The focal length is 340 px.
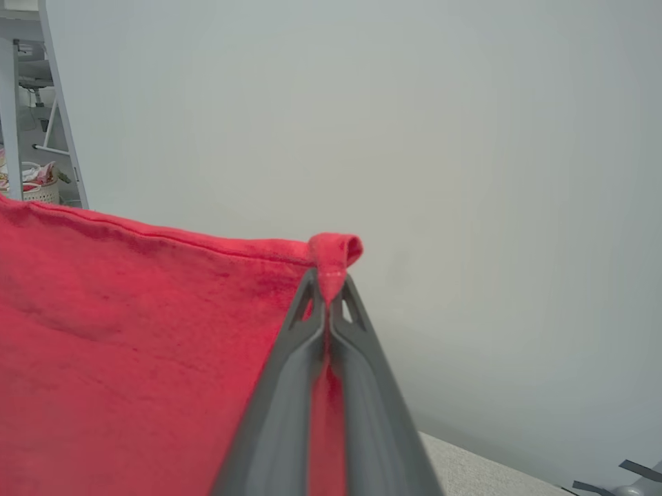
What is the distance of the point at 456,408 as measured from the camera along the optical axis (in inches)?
22.75

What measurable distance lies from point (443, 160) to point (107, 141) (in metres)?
0.646

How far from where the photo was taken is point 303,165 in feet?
1.663

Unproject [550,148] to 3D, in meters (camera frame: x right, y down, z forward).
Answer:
(0.242, -0.110, 0.381)

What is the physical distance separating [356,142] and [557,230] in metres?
0.270

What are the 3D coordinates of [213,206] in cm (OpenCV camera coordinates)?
(-21.7, -7.6, 61.2)

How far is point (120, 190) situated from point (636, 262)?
34.39 inches

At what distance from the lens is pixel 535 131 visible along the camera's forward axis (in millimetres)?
381

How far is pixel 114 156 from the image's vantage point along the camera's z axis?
2.185ft

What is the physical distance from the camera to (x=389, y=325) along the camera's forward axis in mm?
564

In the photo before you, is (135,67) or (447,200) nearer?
(447,200)

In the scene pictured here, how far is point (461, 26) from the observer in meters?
0.366

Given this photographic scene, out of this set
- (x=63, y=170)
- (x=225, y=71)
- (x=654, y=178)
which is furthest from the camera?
(x=63, y=170)

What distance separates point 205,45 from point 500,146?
0.433m

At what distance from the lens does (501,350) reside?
50.6cm

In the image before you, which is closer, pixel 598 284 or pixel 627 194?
pixel 627 194

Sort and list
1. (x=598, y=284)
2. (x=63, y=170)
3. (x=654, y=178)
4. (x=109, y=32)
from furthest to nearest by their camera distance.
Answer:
1. (x=63, y=170)
2. (x=109, y=32)
3. (x=598, y=284)
4. (x=654, y=178)

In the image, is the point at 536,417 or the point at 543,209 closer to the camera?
the point at 543,209

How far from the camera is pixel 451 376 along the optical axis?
0.559m

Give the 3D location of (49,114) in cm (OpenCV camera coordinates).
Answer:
(-213.9, -102.1, 239.6)

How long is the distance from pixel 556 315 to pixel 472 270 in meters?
0.120

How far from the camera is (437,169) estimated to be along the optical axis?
436 mm

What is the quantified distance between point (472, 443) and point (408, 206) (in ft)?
1.439
